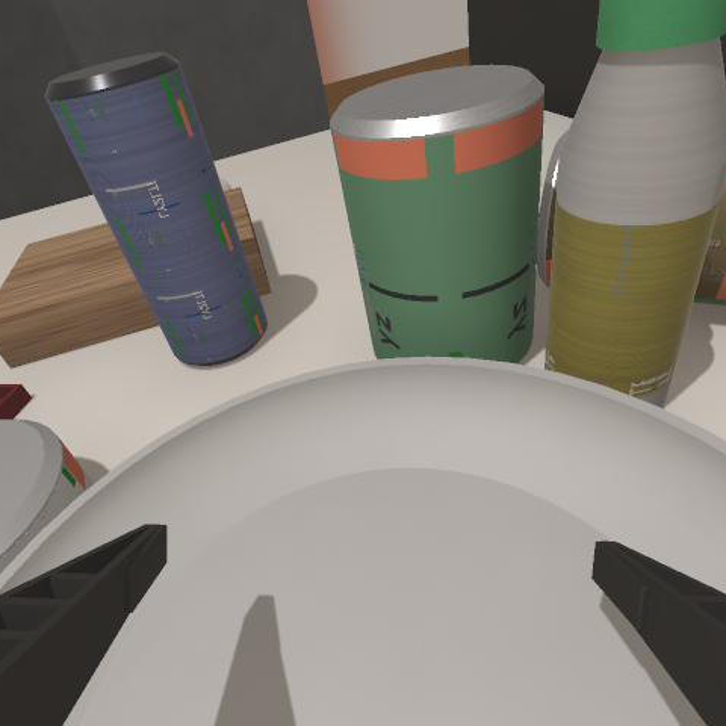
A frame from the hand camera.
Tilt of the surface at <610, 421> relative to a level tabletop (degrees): 55
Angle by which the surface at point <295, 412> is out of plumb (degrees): 44
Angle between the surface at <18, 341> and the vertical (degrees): 0
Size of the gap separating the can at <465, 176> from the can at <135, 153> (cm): 6
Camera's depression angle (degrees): 38
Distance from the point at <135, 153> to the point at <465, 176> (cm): 13
